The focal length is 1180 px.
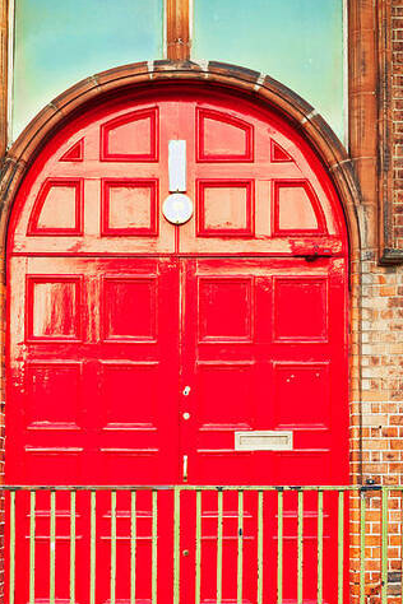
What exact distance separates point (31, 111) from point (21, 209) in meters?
0.74

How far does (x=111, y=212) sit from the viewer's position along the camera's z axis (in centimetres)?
869

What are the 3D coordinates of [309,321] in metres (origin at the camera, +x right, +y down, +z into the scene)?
(0.78, 0.14, 8.62)

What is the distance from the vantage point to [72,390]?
851cm

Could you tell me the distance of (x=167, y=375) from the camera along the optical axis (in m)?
8.52

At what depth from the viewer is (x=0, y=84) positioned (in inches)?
336

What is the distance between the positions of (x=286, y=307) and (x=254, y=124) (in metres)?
1.39

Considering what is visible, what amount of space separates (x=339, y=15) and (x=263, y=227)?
1.70m

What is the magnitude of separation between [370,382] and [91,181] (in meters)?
2.50

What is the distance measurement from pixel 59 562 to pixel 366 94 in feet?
13.0

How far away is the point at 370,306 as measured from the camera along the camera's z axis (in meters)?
8.40

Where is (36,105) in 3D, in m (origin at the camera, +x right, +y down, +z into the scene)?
(-1.22, -1.45, 8.81)

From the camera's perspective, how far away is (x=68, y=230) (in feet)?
28.4

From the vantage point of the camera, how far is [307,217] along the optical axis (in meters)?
8.75

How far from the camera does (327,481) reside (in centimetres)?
845

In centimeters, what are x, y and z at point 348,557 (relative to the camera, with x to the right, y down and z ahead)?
(104, 180, 828)

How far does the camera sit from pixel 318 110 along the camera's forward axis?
882 cm

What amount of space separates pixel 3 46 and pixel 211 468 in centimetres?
337
